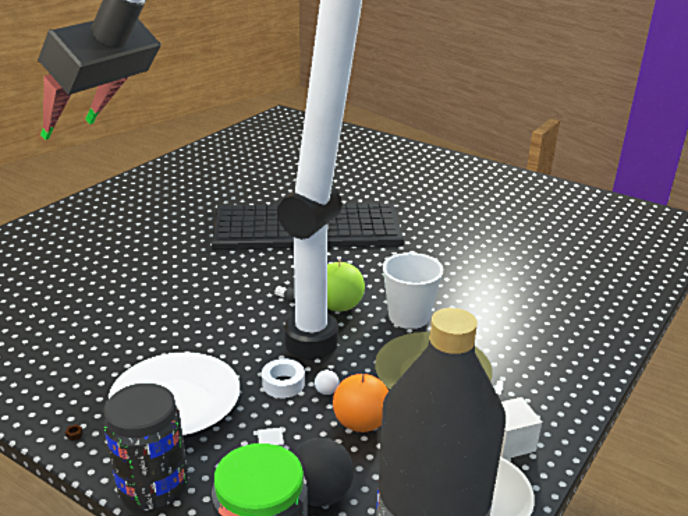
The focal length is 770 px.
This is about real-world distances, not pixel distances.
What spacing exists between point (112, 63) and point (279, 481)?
0.560 meters

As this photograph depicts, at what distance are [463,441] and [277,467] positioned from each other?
21.4 cm

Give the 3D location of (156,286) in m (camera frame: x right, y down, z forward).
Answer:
(-0.270, 0.042, 1.106)

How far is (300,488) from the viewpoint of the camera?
2.116ft

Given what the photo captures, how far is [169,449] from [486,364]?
0.408 m

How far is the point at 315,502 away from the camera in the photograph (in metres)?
0.732

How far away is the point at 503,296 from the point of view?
1.098m

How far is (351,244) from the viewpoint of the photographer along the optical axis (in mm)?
1212

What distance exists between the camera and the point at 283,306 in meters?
1.068

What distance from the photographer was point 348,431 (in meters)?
0.853

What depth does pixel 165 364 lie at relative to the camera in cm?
92.8

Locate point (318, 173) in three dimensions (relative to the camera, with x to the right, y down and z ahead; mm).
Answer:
(-28, -91, 843)

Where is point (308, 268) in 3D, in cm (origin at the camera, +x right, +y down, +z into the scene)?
(-4.2, 1.3, 90.9)

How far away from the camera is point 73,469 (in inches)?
31.40

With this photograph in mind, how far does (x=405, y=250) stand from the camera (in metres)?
1.209
